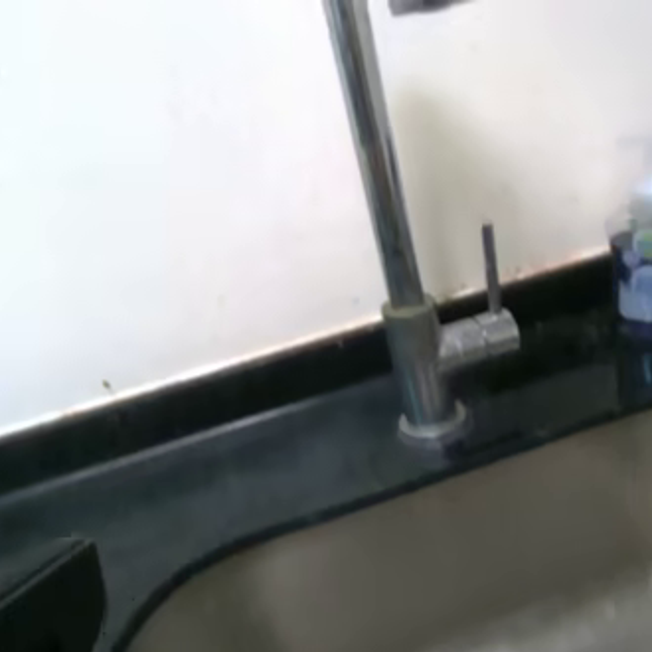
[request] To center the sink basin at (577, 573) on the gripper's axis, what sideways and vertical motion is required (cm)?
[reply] In the tool frame, pointing the fingers straight at the sink basin at (577, 573) calls for a shift of 11.1 centimeters right and 28.1 centimeters down.
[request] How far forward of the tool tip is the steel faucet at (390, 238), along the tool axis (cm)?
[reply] 34.3 centimeters in the pointing direction.
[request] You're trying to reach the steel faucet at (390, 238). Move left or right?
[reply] Left, that's it.
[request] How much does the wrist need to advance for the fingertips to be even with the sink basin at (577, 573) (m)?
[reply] 0.266 meters or so.
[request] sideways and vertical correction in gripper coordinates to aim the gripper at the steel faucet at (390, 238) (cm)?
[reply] The gripper should go 2.4 centimeters left and 5.7 centimeters down.
